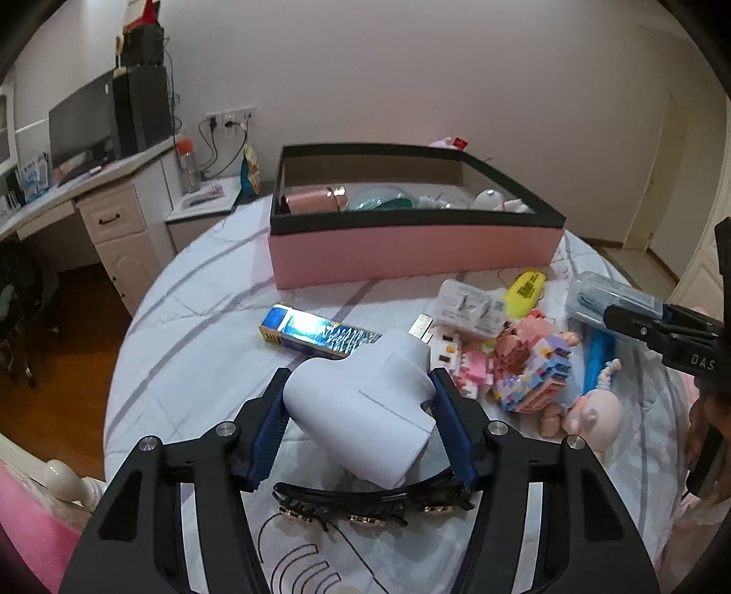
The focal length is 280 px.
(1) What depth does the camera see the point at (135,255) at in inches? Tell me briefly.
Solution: Approximately 32.1 in.
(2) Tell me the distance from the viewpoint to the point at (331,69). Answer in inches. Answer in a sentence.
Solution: The camera is 37.3 in from the point at (331,69).
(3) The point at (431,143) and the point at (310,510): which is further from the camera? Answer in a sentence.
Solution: The point at (431,143) is the more distant one.
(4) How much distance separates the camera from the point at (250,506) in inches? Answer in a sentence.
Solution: The camera is 3.7 in from the point at (250,506).
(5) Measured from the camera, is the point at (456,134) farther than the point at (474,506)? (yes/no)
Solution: Yes
